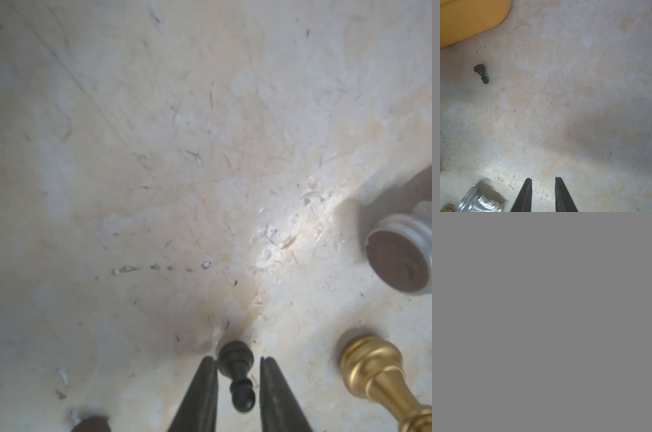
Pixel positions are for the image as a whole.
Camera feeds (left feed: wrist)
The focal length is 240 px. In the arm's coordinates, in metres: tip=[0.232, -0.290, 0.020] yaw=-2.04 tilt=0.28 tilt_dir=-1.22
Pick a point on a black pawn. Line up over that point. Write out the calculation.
Black pawn: pixel (235, 375)
Spot straight below the gripper: (229, 361)
Gap right in the image ≈ 0.001 m
Gap up in the image ≈ -0.003 m
Image right, in the arm's axes = (cos(yaw), sin(yaw)) = (cos(-2.04), sin(-2.04)) = (-0.452, -0.892)
Image up, in the arm's axes = (-sin(yaw), cos(yaw)) = (0.892, -0.452)
Move = gap right * image right + gap up * image up = 0.001 * (-0.452, -0.892) + (-0.003) * (0.892, -0.452) = (-0.003, 0.000) m
Target = tip + move = (0.232, -0.290) + (-0.003, 0.000) = (0.229, -0.290) m
Distance to move = sqrt((-0.003)^2 + 0.000^2) = 0.003 m
Lined up before the move (within 0.02 m)? 0.003 < 0.02, so yes
